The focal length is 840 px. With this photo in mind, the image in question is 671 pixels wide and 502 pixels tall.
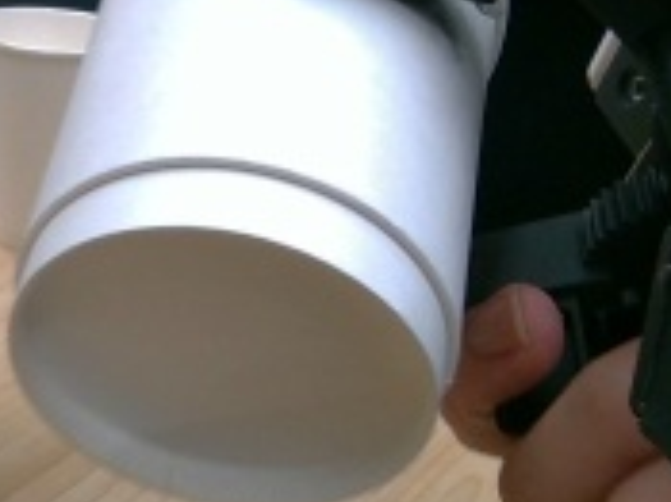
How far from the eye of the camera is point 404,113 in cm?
12.0

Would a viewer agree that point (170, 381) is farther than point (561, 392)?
No

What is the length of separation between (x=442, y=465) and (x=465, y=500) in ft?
0.059

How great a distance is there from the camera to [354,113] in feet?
0.374

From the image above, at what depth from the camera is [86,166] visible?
0.354ft

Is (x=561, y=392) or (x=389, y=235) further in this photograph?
(x=561, y=392)

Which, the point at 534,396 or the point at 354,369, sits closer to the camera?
the point at 354,369

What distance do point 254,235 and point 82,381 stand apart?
1.53 inches

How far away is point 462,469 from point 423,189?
0.767 feet

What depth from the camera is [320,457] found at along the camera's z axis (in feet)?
0.416

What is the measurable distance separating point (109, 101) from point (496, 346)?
0.283 feet

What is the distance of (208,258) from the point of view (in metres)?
0.102

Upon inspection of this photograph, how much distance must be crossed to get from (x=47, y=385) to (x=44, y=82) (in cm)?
27.1

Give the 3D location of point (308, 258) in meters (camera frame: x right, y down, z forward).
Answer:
(-0.004, 0.001, 0.101)

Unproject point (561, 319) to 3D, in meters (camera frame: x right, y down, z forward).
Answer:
(0.040, 0.013, 0.167)

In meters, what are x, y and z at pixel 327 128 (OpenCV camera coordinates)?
(-0.001, -0.016, 0.110)

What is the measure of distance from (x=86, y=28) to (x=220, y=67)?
340mm

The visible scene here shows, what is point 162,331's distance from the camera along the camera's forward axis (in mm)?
111

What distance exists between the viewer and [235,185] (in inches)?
4.06

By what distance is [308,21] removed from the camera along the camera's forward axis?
120mm

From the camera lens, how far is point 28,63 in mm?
349
